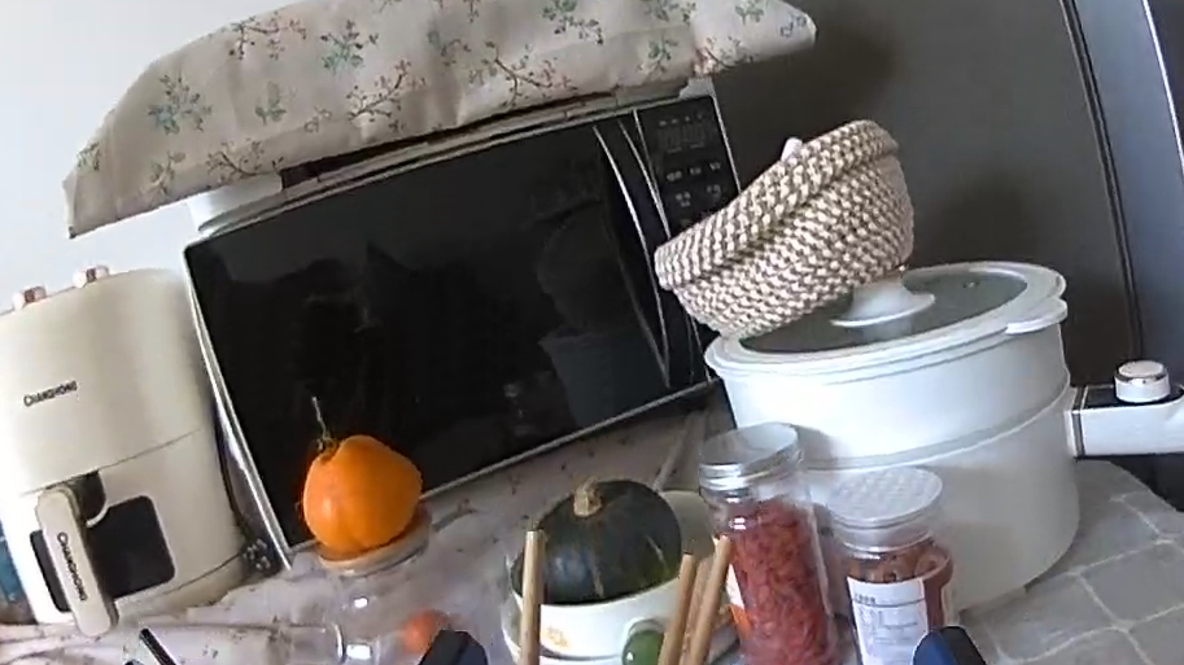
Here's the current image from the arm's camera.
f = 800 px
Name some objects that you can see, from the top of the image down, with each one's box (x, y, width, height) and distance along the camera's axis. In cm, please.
black microwave oven: [184, 92, 554, 467]; 58.0 cm
woven rope basket: [654, 121, 260, 219]; 43.2 cm
orange pumpkin: [301, 436, 120, 123]; 45.5 cm
dark green pumpkin: [537, 480, 146, 125]; 48.2 cm

